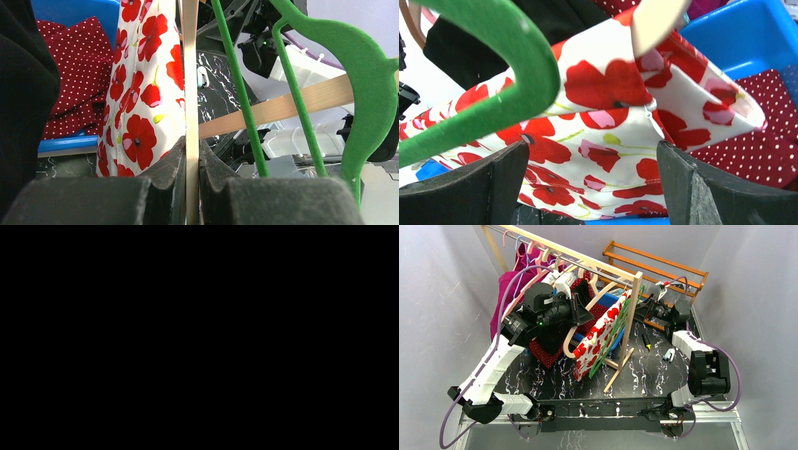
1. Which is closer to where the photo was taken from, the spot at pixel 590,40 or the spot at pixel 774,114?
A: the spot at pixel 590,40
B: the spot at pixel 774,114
A
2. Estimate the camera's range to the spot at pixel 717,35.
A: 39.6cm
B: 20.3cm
A
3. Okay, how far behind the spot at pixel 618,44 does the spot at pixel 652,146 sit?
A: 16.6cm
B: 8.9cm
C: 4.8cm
C
